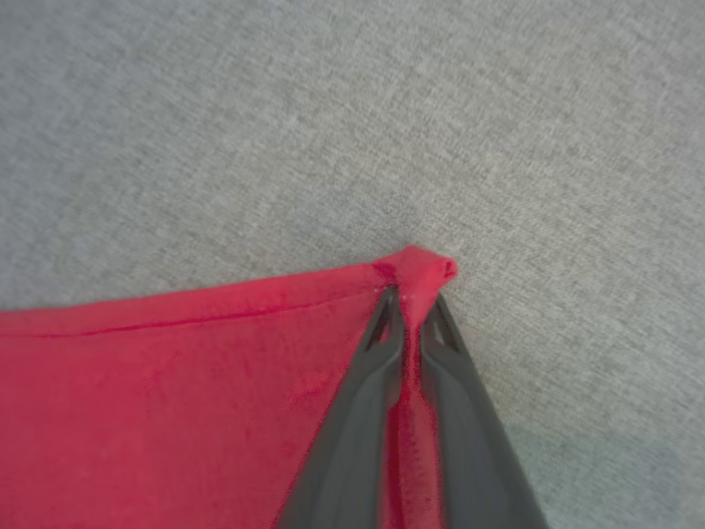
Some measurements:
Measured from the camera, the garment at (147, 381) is 4.1 in away.
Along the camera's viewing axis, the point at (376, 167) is 3.9 in out.
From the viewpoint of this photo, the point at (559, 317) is 3.8 in away.
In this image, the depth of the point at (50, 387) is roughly 4.1 in.
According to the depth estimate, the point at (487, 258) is 3.8 in from the camera.
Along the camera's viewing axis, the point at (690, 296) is 3.6 in out.
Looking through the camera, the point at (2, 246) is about 4.4 in away.
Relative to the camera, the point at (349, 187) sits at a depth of 3.9 in.
